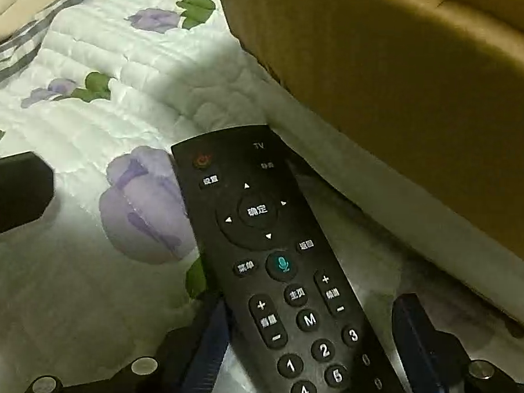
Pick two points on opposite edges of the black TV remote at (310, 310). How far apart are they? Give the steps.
True size ≈ 4.3 cm
Opposite edges: (236, 348), (352, 290)
Size in pixels = √((352 − 236)² + (348 − 290)²) = 130 px
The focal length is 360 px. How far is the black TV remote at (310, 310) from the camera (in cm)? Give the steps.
Distance from the camera = focal length × true size / size in pixels = 360 × 4.3 / 130 = 11.9 cm
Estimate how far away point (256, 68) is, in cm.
10.1
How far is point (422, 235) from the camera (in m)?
0.106
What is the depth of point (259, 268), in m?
0.113
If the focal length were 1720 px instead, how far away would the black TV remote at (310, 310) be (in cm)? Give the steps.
Distance from the camera = focal length × true size / size in pixels = 1720 × 4.3 / 130 = 56.9 cm
